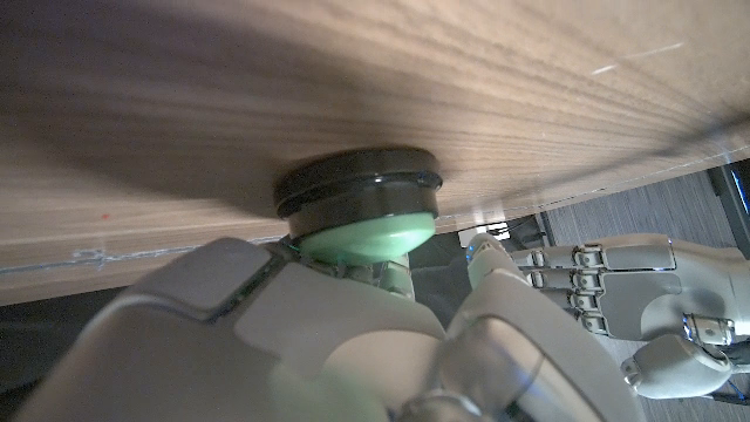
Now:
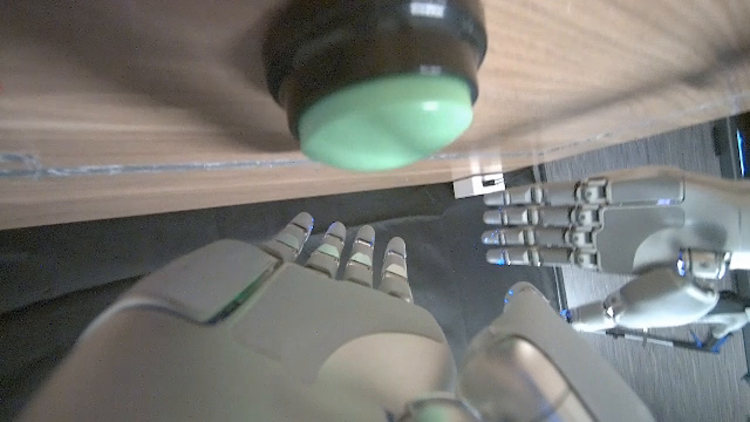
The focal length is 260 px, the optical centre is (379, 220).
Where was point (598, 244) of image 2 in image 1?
[603, 308]
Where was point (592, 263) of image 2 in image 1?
[600, 327]
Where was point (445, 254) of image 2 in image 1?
[455, 306]
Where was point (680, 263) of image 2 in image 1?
[686, 329]
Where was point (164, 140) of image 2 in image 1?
[209, 231]
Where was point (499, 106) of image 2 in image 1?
[496, 184]
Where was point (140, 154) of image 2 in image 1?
[185, 241]
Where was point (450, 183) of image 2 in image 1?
[456, 233]
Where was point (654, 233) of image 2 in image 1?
[656, 299]
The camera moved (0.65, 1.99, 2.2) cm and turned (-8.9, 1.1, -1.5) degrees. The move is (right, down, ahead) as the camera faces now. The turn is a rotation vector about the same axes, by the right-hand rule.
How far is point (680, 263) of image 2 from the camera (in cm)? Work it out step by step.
Same point in image 1: (686, 329)
Lens distortion: small, but non-square pixels can throw off triangulation
Estimated depth ≈ 21.2 cm
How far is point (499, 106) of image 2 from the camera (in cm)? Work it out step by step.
Same point in image 1: (496, 184)
Lens distortion: small, but non-square pixels can throw off triangulation
Estimated depth ≈ 19.9 cm
